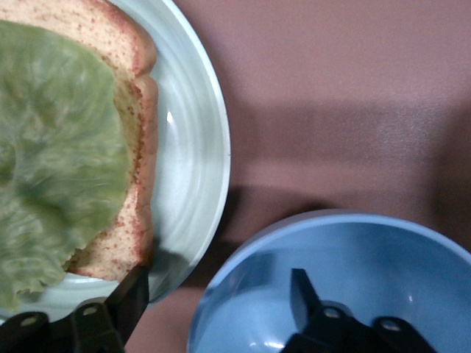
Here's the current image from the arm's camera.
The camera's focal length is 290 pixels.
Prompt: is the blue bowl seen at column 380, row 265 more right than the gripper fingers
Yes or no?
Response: Yes

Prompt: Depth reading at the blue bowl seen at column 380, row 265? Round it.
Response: ~16 cm

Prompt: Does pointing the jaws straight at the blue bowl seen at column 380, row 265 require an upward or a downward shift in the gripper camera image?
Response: Up

